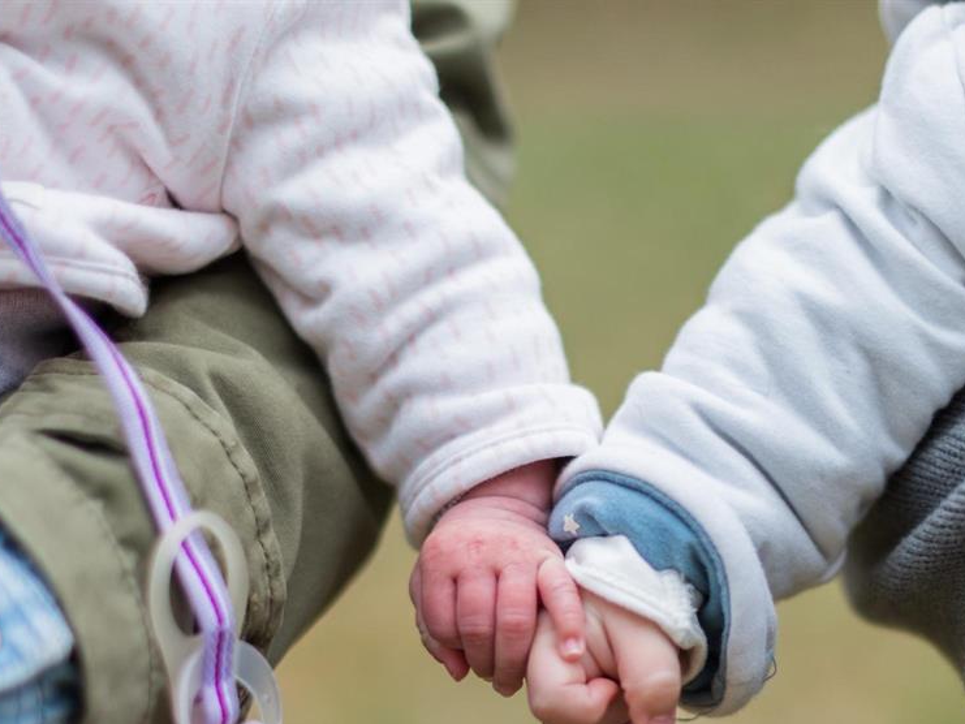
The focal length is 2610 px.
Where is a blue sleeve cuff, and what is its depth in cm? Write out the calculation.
Pixel: (657, 550)
Edges: (590, 472), (724, 672)
Size in the image = √((724 - 590)² + (672 - 472)²) = 241 px
Real size ≈ 6.5 cm
Depth = focal length × real size / size in the image = 2610 × 6.5 / 241 = 70.4 cm
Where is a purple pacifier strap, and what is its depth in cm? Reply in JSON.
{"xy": [141, 452], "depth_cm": 63.9}
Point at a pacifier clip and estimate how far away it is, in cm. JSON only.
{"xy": [203, 656], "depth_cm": 63.7}
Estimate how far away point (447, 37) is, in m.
0.87
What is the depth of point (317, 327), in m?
0.77
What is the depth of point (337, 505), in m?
0.76
